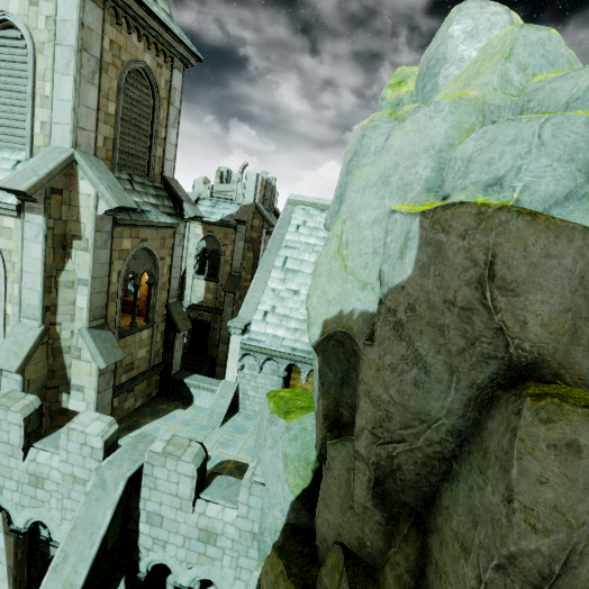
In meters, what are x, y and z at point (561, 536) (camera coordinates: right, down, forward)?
(2.06, 1.86, 2.70)

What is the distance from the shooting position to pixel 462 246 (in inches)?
141

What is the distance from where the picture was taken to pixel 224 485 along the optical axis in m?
9.33

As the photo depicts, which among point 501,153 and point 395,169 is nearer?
point 501,153

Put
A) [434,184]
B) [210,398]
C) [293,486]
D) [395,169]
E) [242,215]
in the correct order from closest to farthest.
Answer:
[434,184], [395,169], [293,486], [210,398], [242,215]

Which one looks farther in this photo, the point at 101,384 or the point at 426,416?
the point at 101,384

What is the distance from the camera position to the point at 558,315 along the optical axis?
10.9ft

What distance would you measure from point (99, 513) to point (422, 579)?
24.1ft

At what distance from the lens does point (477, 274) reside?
3.44 metres

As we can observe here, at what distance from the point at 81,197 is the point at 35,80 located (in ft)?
11.5

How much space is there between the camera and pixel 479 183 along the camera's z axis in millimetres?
4197

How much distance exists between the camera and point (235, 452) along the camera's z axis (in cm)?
1276

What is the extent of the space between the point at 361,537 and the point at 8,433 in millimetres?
9491

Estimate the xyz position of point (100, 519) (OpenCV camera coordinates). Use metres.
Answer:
(-4.28, 4.99, 8.40)

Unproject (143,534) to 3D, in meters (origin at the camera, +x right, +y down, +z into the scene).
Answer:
(-3.69, 5.89, 9.24)

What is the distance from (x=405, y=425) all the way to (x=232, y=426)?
1114 cm

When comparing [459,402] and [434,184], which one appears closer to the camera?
[459,402]

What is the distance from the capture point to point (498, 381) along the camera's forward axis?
3.53m

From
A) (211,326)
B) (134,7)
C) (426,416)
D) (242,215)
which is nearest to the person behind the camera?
(426,416)

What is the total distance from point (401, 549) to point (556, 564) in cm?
224

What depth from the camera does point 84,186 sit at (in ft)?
34.6

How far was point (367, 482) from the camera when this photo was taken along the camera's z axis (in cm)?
500

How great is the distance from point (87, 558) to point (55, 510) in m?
2.43
